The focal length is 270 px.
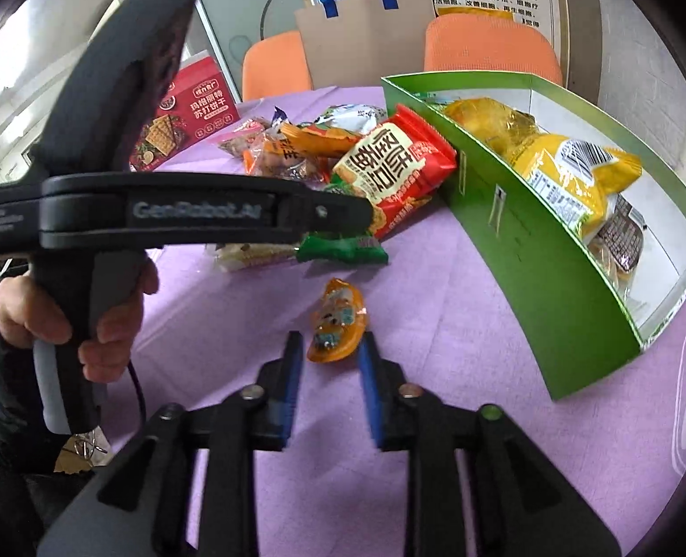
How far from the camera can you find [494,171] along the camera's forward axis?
0.11 m

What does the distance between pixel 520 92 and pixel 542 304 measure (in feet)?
0.97

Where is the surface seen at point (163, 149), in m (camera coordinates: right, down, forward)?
(-0.333, -0.240, 0.385)

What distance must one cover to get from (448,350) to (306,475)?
0.304 feet

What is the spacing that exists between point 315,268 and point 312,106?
33.3cm

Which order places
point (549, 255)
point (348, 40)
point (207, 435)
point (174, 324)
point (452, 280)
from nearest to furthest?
point (207, 435)
point (549, 255)
point (452, 280)
point (174, 324)
point (348, 40)

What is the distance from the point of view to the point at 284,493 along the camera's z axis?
0.10 metres

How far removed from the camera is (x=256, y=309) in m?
0.17

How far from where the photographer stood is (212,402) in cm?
13.2

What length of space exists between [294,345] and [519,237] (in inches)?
4.36

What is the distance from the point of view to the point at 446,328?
0.14 metres

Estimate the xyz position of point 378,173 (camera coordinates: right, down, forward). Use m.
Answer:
(0.026, -0.074, 0.182)

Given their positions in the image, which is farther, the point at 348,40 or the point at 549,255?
the point at 348,40

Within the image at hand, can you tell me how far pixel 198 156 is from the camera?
358 millimetres

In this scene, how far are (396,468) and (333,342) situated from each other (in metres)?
0.07

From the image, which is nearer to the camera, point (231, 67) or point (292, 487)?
point (292, 487)

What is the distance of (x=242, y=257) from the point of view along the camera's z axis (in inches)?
7.19

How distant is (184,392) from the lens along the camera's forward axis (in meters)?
0.14

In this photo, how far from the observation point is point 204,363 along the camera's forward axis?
14.8 cm

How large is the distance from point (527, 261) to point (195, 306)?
0.678 feet

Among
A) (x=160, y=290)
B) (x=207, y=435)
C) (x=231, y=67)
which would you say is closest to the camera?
(x=207, y=435)

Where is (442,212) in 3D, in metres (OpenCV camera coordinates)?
(0.072, -0.047, 0.183)

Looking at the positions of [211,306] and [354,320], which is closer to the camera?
[354,320]
